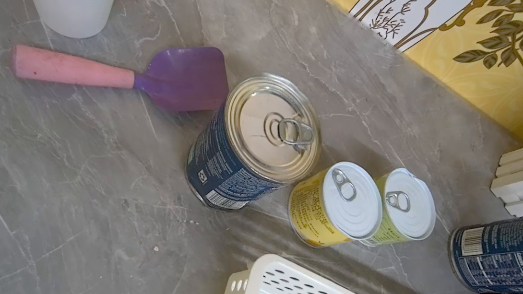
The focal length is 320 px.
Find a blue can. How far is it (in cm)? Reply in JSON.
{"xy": [254, 150], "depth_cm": 24.2}
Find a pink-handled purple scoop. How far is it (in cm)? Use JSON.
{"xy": [184, 80], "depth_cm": 34.3}
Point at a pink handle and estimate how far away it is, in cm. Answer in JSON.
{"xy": [36, 64], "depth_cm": 26.9}
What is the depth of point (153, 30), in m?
0.361
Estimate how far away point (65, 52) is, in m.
0.314
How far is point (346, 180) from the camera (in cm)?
32.8
